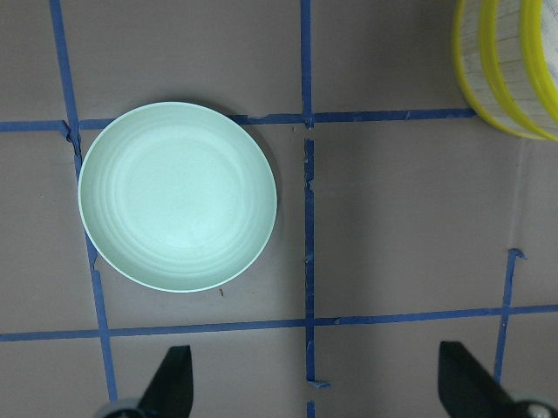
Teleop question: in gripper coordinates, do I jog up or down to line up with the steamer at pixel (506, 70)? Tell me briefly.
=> You'd move up.
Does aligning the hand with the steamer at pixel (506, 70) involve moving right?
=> yes
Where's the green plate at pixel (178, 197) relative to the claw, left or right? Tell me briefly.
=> Left, no doubt.
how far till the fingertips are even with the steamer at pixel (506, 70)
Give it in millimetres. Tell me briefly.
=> 196 mm along the approach axis.
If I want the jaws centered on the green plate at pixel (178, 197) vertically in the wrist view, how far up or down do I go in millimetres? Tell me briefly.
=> Offset is 41 mm up.
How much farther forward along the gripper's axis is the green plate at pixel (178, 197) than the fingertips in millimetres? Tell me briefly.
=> 278 mm along the approach axis.
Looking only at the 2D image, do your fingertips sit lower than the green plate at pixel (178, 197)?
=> Yes.
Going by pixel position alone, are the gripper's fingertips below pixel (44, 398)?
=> No.
